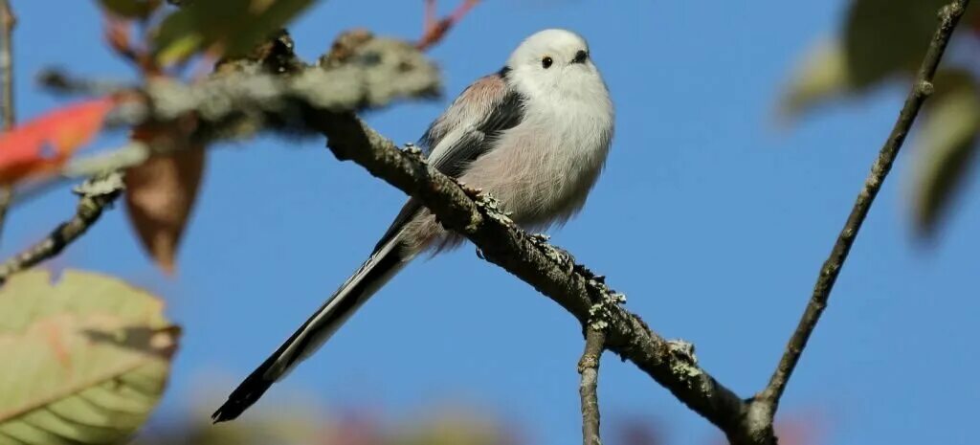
[INFO] the bird size along longest axis: 0.130 m.
[INFO] the bird_width: 0.037 m.
